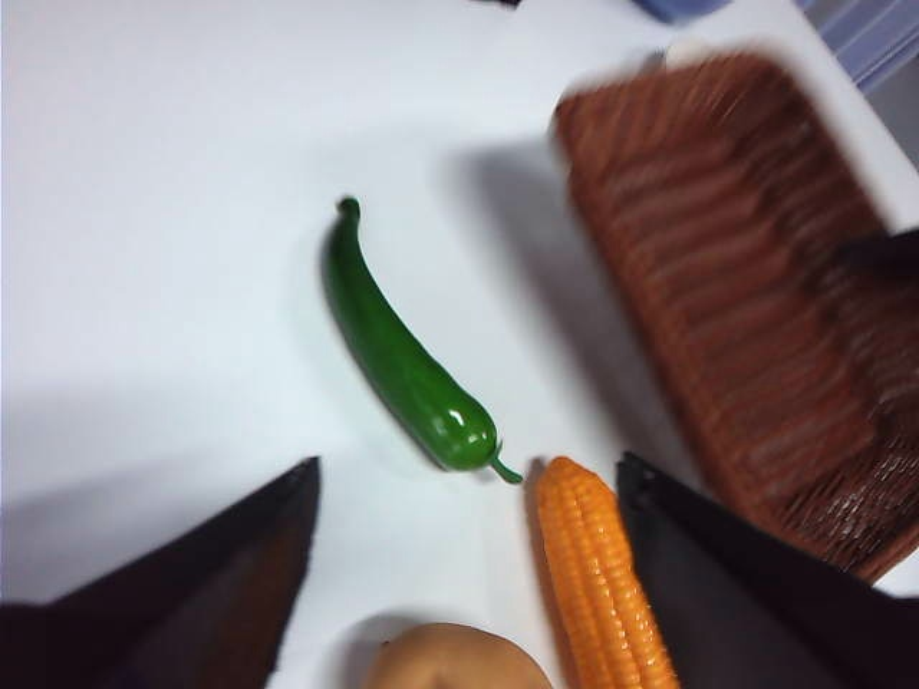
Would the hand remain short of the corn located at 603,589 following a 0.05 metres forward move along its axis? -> yes
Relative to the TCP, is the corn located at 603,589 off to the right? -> yes
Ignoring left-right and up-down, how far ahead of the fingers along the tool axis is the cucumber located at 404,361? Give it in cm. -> 17.0 centimetres
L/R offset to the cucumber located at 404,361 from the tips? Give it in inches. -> left: 1.2 inches
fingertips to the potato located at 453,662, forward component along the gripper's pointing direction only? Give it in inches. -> 2.1 inches
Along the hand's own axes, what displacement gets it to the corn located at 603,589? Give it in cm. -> right: 5.7 centimetres / down: 12.3 centimetres / forward: 11.0 centimetres
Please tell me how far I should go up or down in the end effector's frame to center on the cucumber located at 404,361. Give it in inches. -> down: 1.7 inches
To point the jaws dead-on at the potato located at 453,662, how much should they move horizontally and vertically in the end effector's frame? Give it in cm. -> left: 0.6 centimetres / down: 10.4 centimetres
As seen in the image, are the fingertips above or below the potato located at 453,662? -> above
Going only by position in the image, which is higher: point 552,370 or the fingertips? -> point 552,370
